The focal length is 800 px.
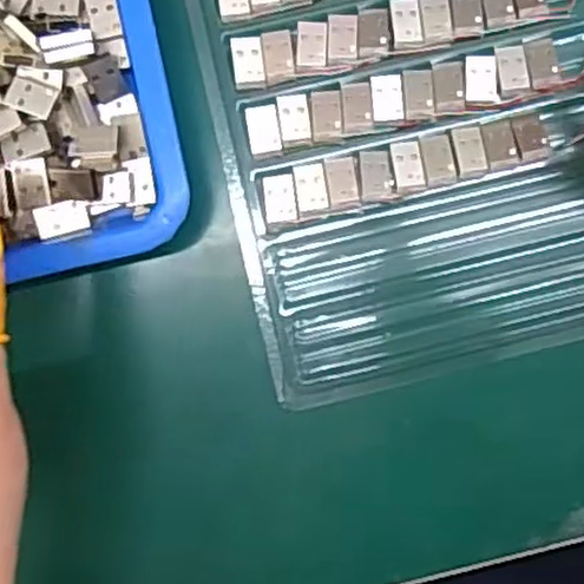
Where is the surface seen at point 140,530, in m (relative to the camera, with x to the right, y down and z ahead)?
(-0.056, 0.090, 0.336)

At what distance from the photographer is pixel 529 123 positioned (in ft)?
0.991

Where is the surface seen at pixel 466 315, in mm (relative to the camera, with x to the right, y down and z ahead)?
(70, 10, 320)

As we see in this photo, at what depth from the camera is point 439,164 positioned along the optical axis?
0.304m

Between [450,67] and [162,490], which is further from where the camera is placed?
[162,490]

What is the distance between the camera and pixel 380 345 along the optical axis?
1.055 feet

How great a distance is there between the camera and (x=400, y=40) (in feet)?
0.994

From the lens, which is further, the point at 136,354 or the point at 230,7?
the point at 136,354

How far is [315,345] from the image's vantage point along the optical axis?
318 millimetres

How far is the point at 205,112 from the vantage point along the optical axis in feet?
1.057

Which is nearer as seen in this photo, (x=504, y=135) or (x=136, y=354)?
(x=504, y=135)

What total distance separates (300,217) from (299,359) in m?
0.054

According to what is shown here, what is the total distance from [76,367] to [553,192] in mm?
203

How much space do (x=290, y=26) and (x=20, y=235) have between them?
5.11 inches

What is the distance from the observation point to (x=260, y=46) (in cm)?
31.0

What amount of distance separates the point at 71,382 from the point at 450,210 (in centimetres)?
16.5

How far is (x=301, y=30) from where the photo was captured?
12.08 inches

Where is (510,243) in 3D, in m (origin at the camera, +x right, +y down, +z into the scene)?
(0.088, -0.019, 0.315)

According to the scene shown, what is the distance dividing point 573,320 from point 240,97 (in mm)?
159

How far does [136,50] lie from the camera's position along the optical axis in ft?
0.980

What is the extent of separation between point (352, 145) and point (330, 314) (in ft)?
0.218
